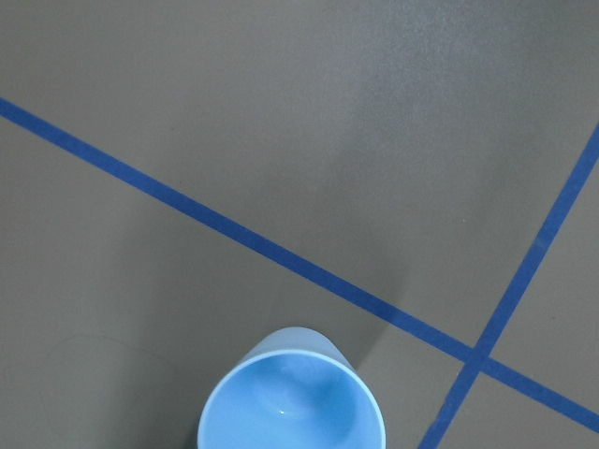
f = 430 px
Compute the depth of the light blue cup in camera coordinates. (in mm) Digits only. 259
